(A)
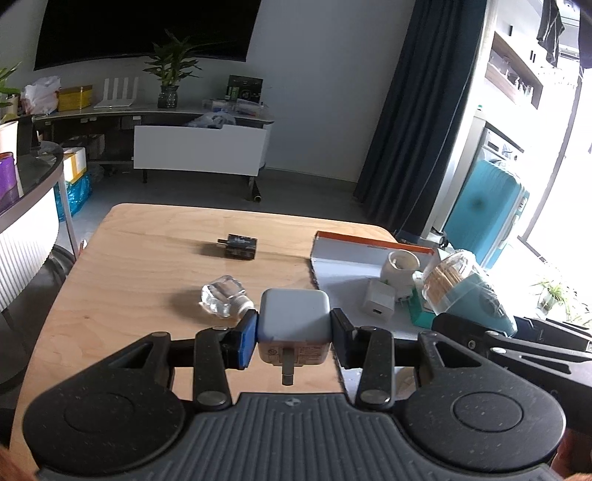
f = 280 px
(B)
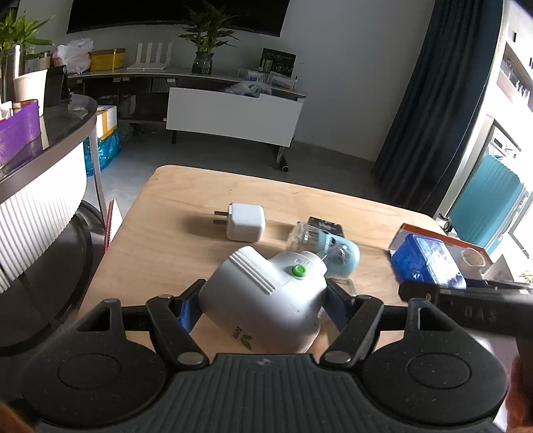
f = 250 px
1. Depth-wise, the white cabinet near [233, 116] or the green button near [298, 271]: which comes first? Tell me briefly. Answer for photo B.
The green button is the nearer one.
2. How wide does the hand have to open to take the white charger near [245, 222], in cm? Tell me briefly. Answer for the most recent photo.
Approximately 4.3 centimetres.
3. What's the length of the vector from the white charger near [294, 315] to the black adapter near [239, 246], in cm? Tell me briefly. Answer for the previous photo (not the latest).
I'd say 26.0 centimetres.
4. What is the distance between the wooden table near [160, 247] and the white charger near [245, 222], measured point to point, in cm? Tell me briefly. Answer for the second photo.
My estimate is 9.4 centimetres.
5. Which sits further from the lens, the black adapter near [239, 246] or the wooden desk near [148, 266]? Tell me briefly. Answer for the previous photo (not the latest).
The black adapter is further away.
